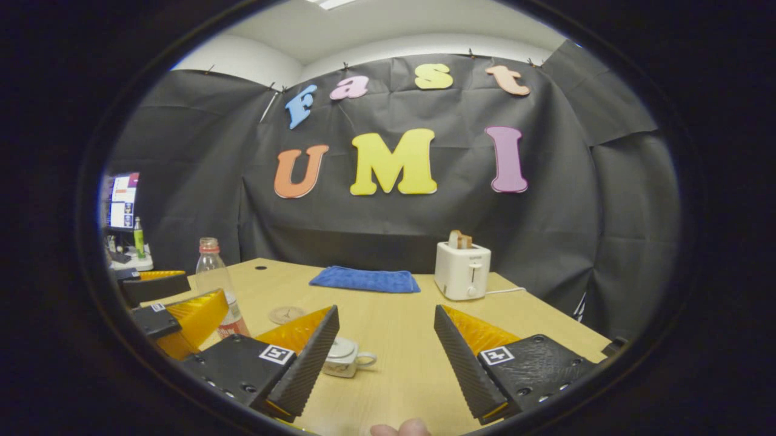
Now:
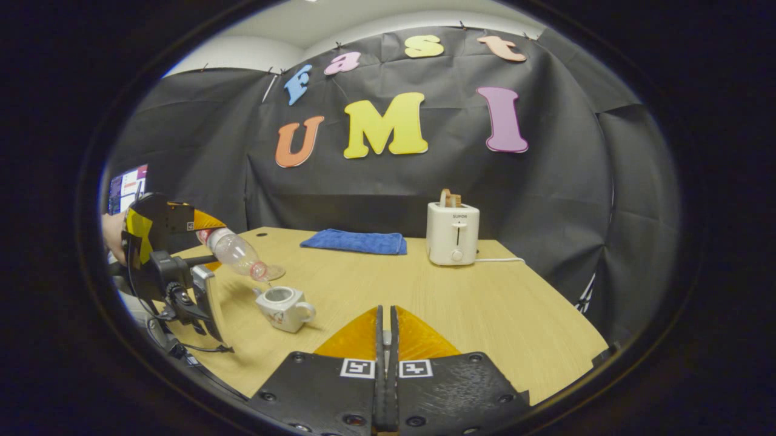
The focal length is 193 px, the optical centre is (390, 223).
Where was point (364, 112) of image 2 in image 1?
[373, 146]
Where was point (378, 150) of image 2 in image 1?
[387, 188]
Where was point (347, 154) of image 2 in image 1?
[353, 190]
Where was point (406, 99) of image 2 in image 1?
[416, 135]
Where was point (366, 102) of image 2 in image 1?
[375, 136]
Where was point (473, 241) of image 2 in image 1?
[485, 278]
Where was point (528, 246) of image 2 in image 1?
[526, 276]
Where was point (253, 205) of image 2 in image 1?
[246, 233]
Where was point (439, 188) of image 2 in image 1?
[447, 228]
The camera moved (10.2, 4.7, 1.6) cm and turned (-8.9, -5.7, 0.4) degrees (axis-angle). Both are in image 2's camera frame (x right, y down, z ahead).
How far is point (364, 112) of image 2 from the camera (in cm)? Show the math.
In image 1: (373, 146)
Lens distortion: too large to triangulate
Depth by eye ≈ 69.4 cm
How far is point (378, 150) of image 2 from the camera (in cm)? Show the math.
In image 1: (387, 188)
Lens distortion: too large to triangulate
Depth by eye ≈ 70.5 cm
